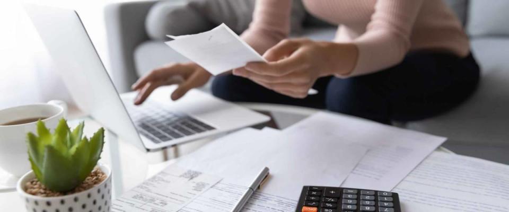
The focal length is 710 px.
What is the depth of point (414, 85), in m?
1.17
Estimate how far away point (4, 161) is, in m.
0.81
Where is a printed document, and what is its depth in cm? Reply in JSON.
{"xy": [278, 160], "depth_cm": 88.1}
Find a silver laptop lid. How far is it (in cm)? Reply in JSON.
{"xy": [82, 69], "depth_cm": 90.7}
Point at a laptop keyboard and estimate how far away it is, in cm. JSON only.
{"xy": [164, 122], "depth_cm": 101.4}
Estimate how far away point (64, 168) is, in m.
0.68
